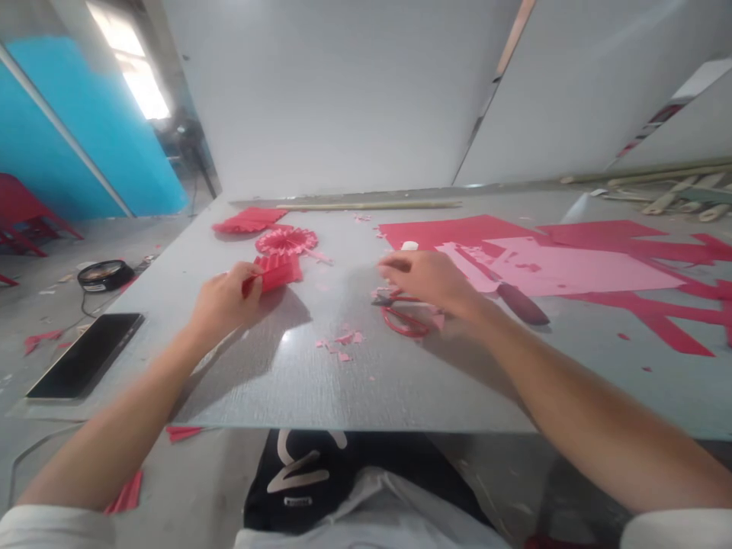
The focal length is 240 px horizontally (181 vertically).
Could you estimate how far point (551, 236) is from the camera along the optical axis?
2.254ft

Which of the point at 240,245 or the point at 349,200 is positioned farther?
the point at 349,200

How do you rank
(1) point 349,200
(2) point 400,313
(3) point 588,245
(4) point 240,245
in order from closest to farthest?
(2) point 400,313, (4) point 240,245, (3) point 588,245, (1) point 349,200

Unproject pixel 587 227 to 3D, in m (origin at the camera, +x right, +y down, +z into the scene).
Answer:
(0.499, -0.150, 0.753)

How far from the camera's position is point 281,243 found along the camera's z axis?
55.2 centimetres

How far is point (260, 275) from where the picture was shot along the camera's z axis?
0.315 metres

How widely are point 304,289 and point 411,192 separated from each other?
0.685 metres

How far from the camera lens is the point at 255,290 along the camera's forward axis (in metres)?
0.302

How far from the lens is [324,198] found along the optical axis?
868 mm

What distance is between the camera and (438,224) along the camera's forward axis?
2.334 ft

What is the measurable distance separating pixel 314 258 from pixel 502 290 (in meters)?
0.334

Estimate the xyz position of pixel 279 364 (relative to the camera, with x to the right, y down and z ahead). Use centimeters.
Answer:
(-11.4, 16.0, 30.5)

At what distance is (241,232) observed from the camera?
1.930 ft

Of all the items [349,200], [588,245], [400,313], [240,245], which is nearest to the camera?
[400,313]

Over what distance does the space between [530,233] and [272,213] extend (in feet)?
2.179

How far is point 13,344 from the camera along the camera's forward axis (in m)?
0.945

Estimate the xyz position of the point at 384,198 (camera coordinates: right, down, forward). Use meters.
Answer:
(0.052, -0.332, 0.851)

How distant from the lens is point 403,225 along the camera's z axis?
2.294ft

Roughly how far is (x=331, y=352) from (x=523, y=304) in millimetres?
301

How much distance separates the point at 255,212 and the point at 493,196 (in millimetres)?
752

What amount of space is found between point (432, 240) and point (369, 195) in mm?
396

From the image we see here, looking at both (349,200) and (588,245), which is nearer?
(588,245)
